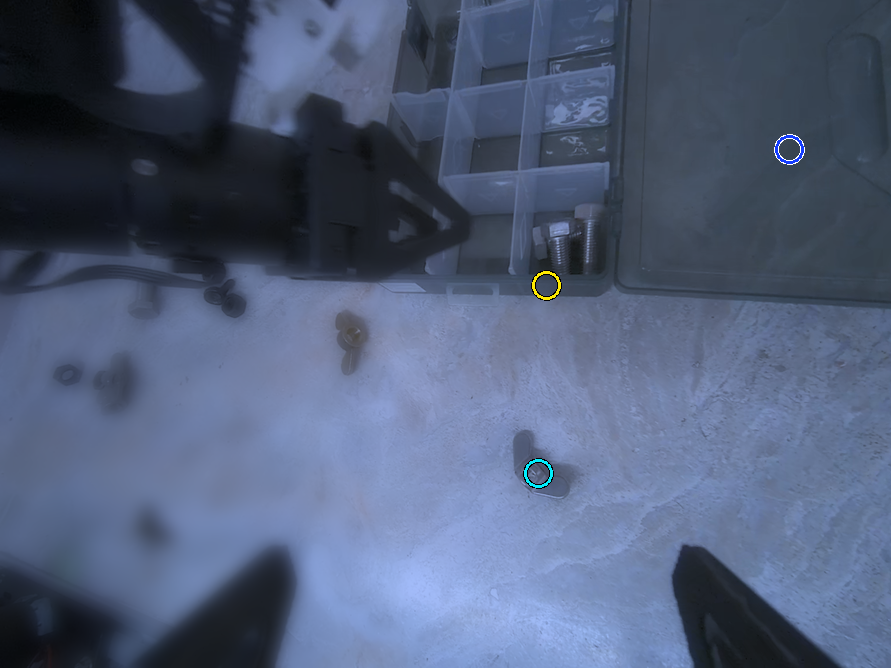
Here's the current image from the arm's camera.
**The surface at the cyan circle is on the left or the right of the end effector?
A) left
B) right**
B

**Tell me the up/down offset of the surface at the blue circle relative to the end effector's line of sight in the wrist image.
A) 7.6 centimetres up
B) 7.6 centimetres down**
A

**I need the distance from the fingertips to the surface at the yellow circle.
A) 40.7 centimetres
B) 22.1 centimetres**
B

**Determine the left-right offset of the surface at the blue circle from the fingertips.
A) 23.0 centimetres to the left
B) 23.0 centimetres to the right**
B

